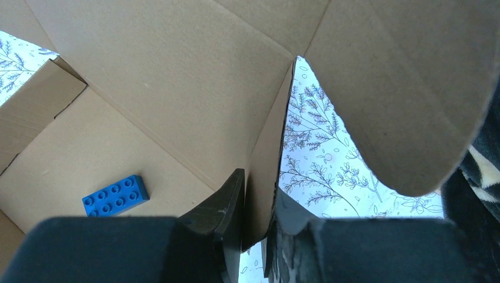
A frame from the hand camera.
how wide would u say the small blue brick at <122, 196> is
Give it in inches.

1.3

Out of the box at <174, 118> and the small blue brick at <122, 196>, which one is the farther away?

small blue brick

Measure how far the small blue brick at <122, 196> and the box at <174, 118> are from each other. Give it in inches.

6.0

